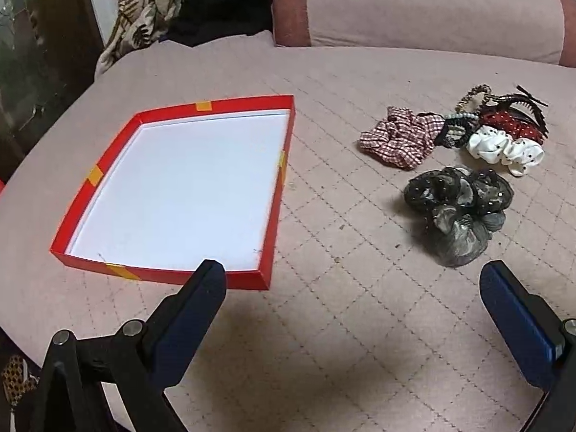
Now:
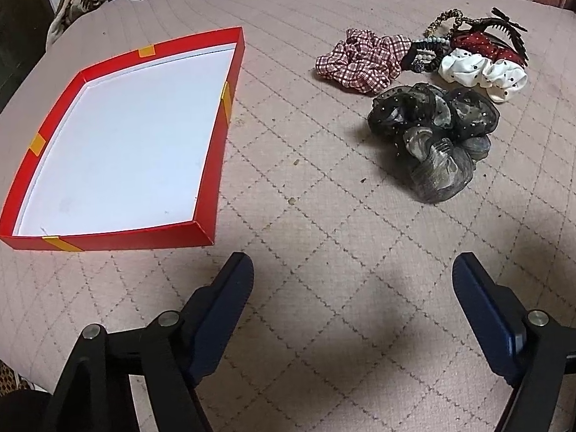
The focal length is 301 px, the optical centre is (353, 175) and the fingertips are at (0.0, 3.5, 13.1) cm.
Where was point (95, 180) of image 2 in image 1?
[156, 220]
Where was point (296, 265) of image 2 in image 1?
[338, 311]
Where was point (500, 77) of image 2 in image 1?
[519, 156]
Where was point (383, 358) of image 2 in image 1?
[402, 389]
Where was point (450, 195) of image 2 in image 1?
[468, 261]
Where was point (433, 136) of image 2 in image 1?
[456, 213]
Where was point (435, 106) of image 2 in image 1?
[460, 188]
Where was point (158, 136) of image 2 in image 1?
[218, 190]
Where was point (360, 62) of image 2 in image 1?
[398, 140]
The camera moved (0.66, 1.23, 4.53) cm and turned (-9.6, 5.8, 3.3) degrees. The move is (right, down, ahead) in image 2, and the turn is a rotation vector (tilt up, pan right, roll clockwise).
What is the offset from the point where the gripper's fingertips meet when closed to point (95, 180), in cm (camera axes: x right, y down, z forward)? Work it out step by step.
Same point in image 1: (156, 220)
Lens distortion: too large to triangulate
Estimated depth: about 19.6 cm
Right of the camera: about -23.2 cm
Down from the camera: about 0.4 cm
Offset = (right, down, depth) - fingertips = (-23.2, 0.4, 19.6) - (0.0, 3.5, 13.1) = (-23.2, -3.1, 6.5) cm
Between the fingers? no
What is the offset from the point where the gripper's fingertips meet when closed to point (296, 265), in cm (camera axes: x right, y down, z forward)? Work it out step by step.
Same point in image 1: (338, 311)
Lens distortion: too large to triangulate
Estimated depth: about 17.4 cm
Right of the camera: about -3.5 cm
Down from the camera: about 5.4 cm
Offset = (right, down, depth) - fingertips = (-3.5, 5.4, 17.4) - (0.0, 3.5, 13.1) = (-3.5, 1.9, 4.3) cm
Between the fingers? no
